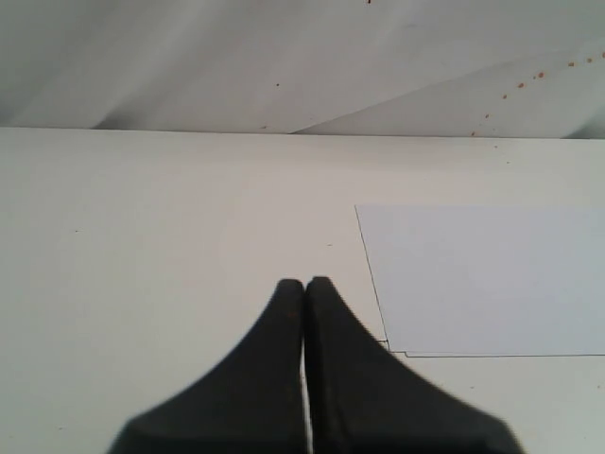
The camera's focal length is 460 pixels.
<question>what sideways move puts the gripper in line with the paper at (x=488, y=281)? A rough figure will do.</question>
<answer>17 cm to the right</answer>
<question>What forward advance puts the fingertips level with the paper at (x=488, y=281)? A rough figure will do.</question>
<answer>About 28 cm</answer>
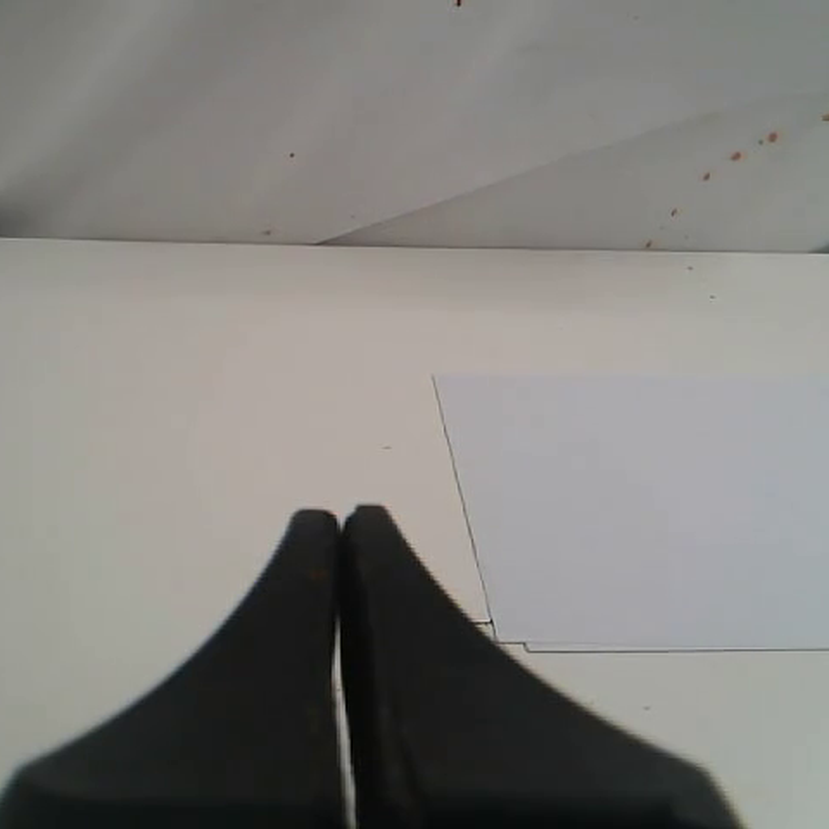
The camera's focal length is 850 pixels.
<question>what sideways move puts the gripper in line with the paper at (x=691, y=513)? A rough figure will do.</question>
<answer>18 cm to the right</answer>
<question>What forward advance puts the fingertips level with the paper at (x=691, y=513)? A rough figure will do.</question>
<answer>About 28 cm</answer>
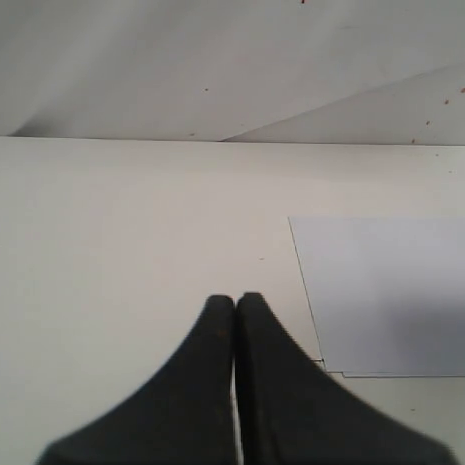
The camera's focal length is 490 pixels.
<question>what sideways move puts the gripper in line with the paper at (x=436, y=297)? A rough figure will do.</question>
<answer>18 cm to the right</answer>
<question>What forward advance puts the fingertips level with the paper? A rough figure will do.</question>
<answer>About 28 cm</answer>
